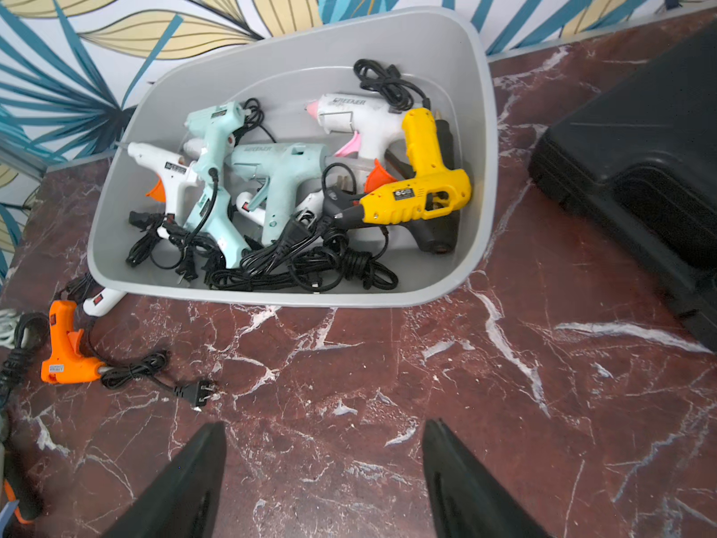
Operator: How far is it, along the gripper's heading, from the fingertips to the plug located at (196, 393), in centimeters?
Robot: 18.9 centimeters from the fingertips.
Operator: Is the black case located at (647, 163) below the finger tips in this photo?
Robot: No.
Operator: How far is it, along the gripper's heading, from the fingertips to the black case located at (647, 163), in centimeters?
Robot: 19.5 centimeters from the fingertips.
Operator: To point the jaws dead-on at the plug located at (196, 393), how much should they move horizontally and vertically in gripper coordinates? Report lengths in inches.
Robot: To line the gripper up with the plug located at (196, 393) in its own frame, it should move 5.8 inches left and 7.6 inches down.
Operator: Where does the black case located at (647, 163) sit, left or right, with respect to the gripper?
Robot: Hmm, right.
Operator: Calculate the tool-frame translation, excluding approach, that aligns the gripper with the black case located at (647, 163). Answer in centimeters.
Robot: The alignment correction needed for the black case located at (647, 163) in the tool frame is 26.5 centimeters right and 4.7 centimeters up.
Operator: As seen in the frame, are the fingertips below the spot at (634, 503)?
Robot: No.
